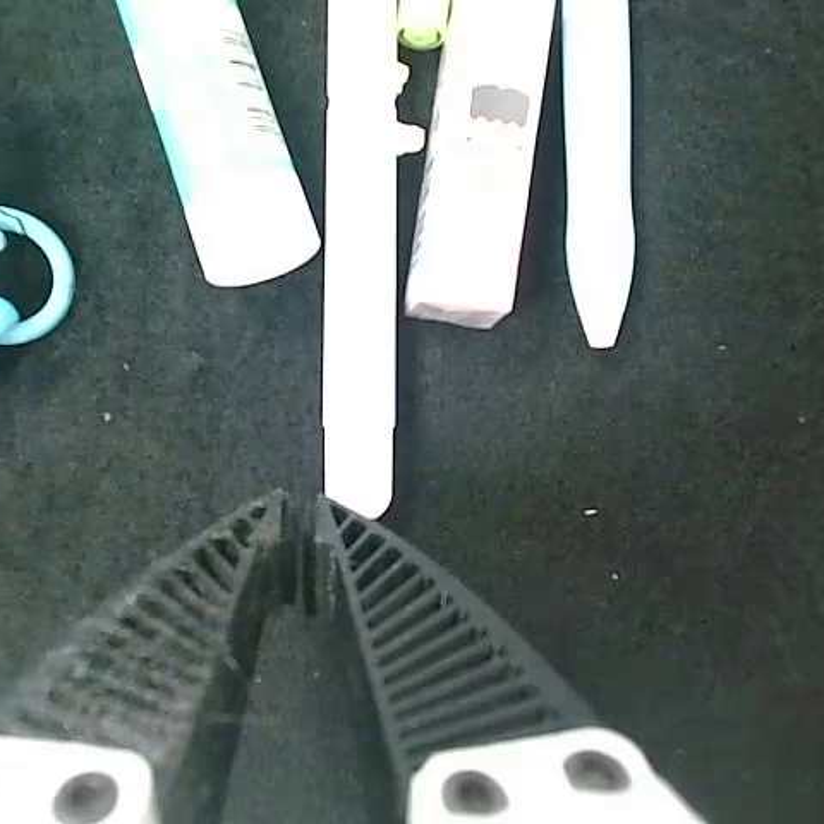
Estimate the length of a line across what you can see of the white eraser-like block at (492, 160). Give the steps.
Physical size ≈ 1.9 cm
Opposite edges: (427, 152), (530, 166)
Apparent size = √((530 - 427)² + (166 - 152)²) = 104 px
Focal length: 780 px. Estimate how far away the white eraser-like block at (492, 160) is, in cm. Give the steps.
Depth = focal length × physical size / apparent size = 780 × 1.9 / 104 = 14.2 cm
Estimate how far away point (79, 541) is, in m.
0.145
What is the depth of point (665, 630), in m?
0.142
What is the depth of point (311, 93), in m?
0.151
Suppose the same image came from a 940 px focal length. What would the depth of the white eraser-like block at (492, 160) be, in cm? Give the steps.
Depth = focal length × physical size / apparent size = 940 × 1.9 / 104 = 17.2 cm
